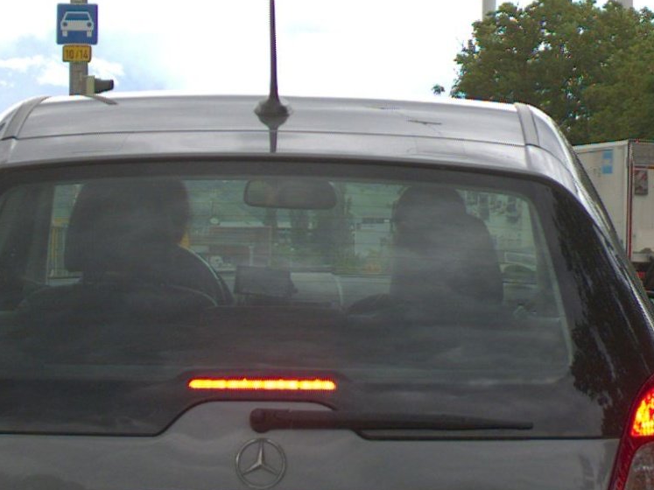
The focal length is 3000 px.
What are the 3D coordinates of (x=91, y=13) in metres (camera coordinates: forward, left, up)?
(43.54, 3.41, 3.34)

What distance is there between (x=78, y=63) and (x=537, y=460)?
3882cm

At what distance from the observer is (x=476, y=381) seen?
5204mm

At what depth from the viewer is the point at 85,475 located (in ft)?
16.7

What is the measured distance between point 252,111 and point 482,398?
3.23ft

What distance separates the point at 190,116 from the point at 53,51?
1502 inches

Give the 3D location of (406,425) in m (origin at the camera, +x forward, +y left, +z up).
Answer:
(5.17, -0.14, -0.31)

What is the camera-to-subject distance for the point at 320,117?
5.79 metres

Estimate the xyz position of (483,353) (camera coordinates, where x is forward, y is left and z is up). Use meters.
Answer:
(5.44, -0.28, -0.20)

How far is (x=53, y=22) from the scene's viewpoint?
43.5 m

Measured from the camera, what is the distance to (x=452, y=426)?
17.0ft

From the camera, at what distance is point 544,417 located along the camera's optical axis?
5.27 m

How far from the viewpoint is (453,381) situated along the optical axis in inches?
205

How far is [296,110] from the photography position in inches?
240

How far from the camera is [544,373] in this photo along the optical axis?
5.24 m
